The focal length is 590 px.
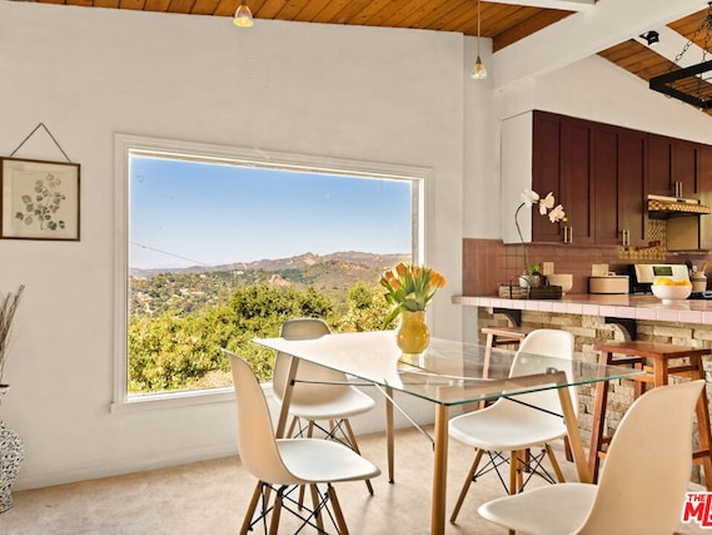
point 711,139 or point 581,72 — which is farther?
point 711,139

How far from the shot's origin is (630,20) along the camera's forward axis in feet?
12.7

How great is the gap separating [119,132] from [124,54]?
472 millimetres

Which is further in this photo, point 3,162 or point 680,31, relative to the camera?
point 680,31

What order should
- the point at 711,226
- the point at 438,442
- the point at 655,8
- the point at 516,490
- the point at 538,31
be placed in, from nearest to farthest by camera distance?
1. the point at 438,442
2. the point at 516,490
3. the point at 655,8
4. the point at 538,31
5. the point at 711,226

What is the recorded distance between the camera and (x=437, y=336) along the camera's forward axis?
186 inches

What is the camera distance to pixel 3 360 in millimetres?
3202

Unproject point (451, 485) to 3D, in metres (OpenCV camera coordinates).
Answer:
(0.53, 1.22, 3.33)

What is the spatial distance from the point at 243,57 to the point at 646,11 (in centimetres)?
259

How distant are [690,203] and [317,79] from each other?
12.8 ft

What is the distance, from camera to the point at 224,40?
3.86 metres

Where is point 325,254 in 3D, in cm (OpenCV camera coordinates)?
(-22, -9, 441)

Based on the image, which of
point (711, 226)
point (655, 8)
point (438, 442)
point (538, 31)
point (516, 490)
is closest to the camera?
point (438, 442)

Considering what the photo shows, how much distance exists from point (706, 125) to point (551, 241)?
2625 mm

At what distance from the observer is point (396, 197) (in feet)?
15.4

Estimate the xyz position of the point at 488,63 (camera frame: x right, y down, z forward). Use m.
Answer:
(1.12, -1.72, 5.03)

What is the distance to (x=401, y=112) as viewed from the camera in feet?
15.0

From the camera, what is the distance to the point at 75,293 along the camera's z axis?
11.2 feet

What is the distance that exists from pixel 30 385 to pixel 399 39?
3.49 meters

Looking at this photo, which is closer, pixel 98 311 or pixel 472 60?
pixel 98 311

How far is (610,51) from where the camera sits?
5204mm

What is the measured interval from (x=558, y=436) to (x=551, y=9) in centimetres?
317

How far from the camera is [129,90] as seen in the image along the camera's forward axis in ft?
11.7
